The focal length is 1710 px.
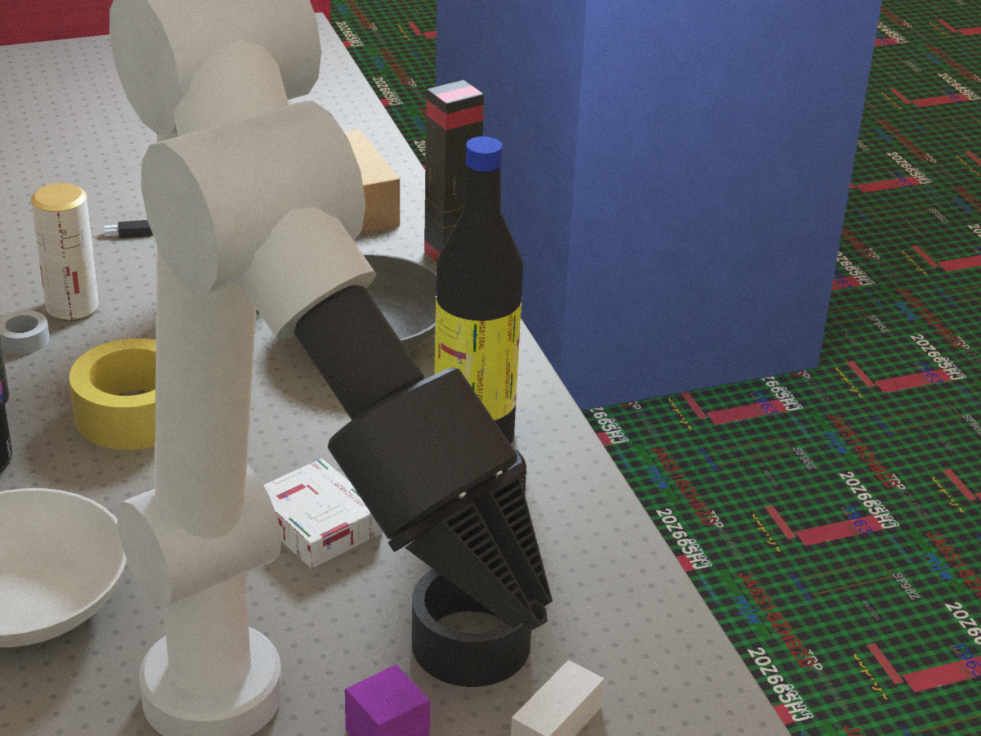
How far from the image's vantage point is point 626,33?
278.7 centimetres

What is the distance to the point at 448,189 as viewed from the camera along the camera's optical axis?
179.1 centimetres

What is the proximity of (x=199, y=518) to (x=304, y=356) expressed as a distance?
0.545 metres

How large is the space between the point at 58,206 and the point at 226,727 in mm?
619

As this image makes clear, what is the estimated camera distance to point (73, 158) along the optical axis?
2.017m

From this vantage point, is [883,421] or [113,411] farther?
[883,421]

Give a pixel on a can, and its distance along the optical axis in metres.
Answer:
(64, 251), 1.684 metres

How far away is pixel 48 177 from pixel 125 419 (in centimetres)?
53.9

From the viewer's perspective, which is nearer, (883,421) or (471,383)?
(471,383)

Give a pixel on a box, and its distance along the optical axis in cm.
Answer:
(448, 157), 176.9 cm

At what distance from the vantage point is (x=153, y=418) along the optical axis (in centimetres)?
155.4

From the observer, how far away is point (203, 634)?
123.5 cm

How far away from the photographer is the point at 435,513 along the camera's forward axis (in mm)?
851

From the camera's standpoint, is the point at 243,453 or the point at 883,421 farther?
the point at 883,421

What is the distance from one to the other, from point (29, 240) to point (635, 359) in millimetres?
1537

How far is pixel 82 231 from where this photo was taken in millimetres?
1685

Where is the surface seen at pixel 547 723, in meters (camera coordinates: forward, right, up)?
(1.264, 0.042, -0.262)

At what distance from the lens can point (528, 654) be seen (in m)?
1.363

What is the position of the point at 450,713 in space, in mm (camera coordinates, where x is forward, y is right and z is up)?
(1311, -30, -264)
